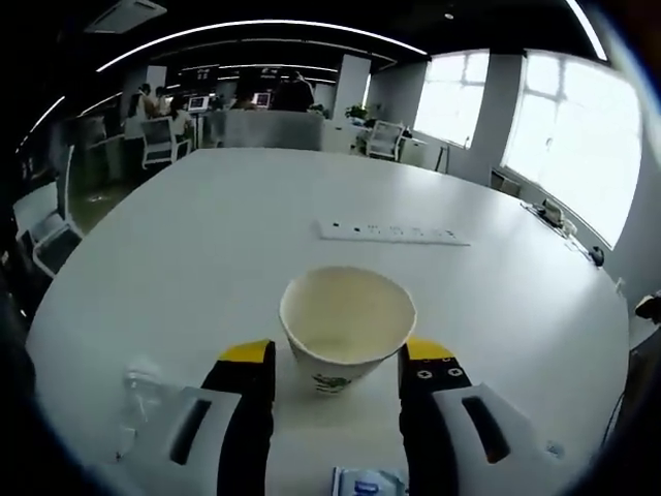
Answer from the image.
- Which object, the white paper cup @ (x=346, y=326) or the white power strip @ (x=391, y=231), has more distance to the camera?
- Farther: the white power strip
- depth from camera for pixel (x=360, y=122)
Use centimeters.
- Pixel (x=360, y=122) sits about 303.3 cm away.
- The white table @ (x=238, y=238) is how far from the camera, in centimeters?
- It's roughly 27.0 cm from the lens.
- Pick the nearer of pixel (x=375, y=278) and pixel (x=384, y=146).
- Pixel (x=375, y=278) is closest.
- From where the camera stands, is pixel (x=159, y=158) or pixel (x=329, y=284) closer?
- Pixel (x=329, y=284) is closer to the camera.
